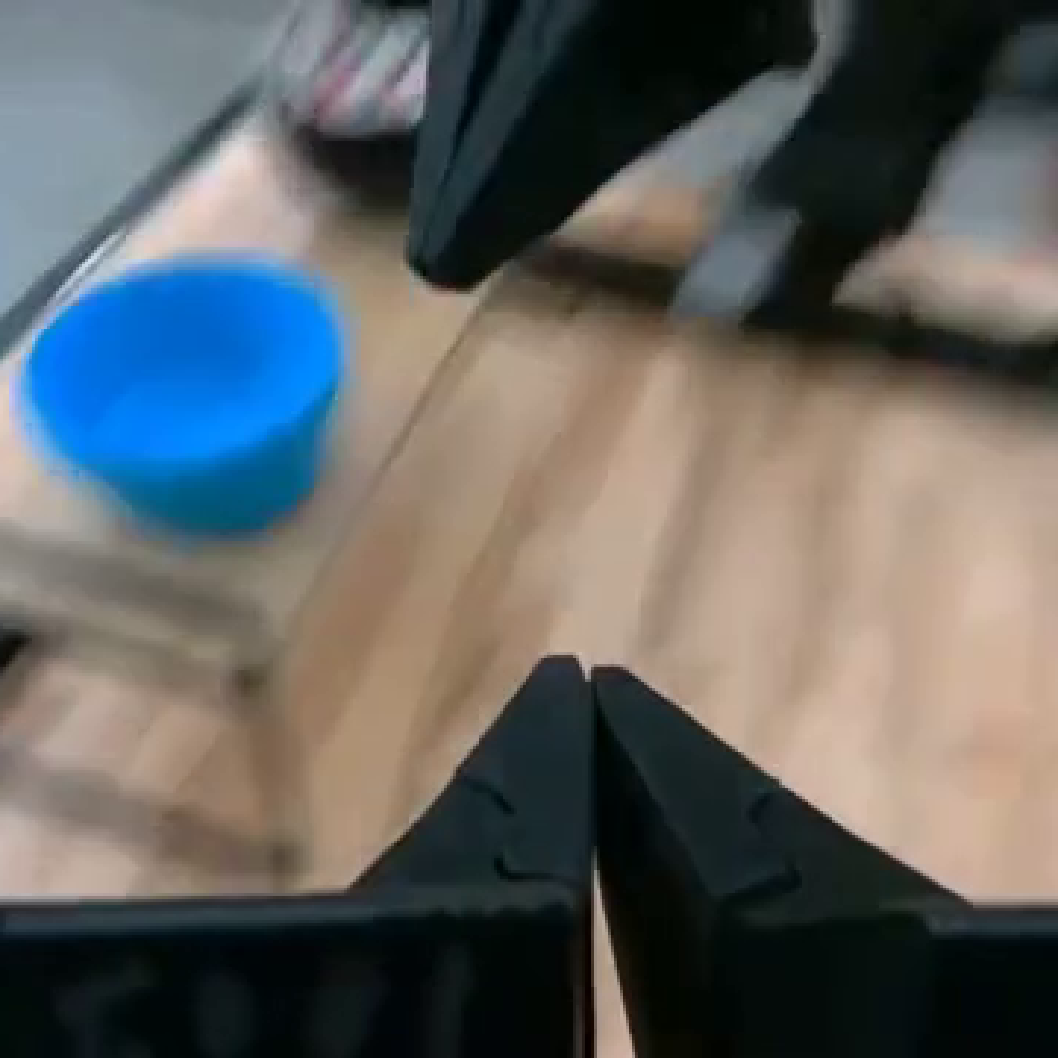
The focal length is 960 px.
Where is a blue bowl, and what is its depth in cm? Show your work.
Position in the image: (180, 383)
Edge pixels: (29, 354), (328, 419)
Span in pixels = √((328 - 29)² + (419 - 354)²) = 306 px
Actual span ≈ 11.8 cm
Depth = focal length × actual span / span in pixels = 960 × 11.8 / 306 = 37.0 cm
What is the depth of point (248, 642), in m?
0.366
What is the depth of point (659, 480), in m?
0.648
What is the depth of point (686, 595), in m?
0.588
